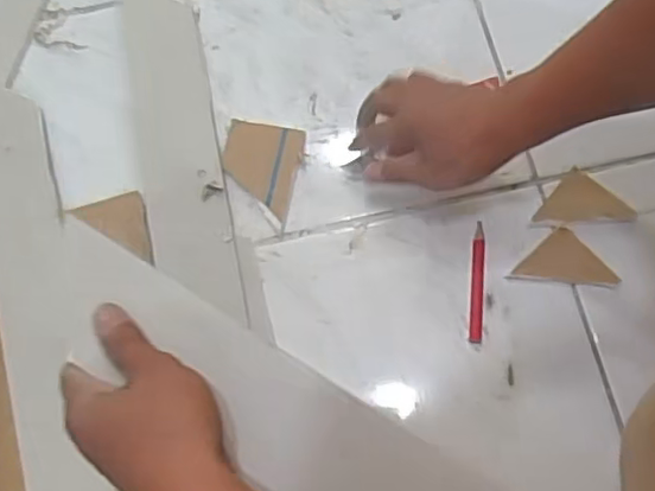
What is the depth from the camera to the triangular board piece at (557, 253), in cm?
64.0
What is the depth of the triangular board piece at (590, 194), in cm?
65.2
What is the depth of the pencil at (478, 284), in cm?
63.4
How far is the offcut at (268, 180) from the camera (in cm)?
67.7
